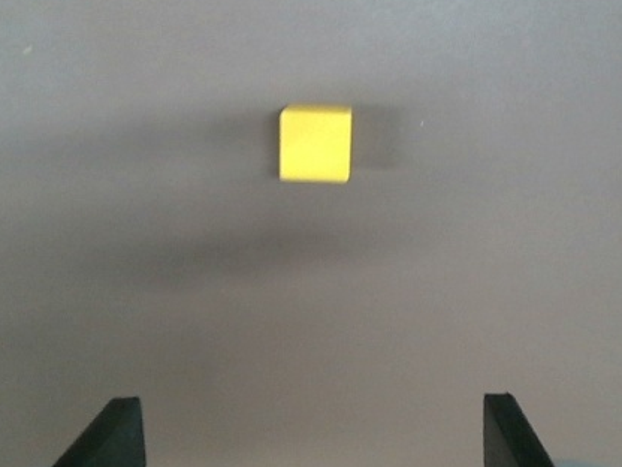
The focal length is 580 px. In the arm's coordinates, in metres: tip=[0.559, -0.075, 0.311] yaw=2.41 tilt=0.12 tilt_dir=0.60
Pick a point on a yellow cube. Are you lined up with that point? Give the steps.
Yellow cube: at (313, 132)
Going straight down, the gripper lands at: (346, 177)
Gap right in the image ~ -0.022 m
Gap up in the image ~ 0.042 m
Image right, in the arm's axes = (cos(yaw), sin(yaw)) = (cos(2.41), sin(2.41)) = (-0.744, 0.668)
Image up, in the arm's axes = (-sin(yaw), cos(yaw)) = (-0.668, -0.744)
Move = gap right * image right + gap up * image up = -0.022 * (-0.744, 0.668) + 0.042 * (-0.668, -0.744) = (-0.012, -0.046) m
Goal = tip + move = (0.559, -0.075) + (-0.012, -0.046) = (0.547, -0.121) m
Distance to move = sqrt((-0.012)**2 + (-0.046)**2) = 0.048 m
Lined up (within 0.02 m)? 0.048 >= 0.02, so no
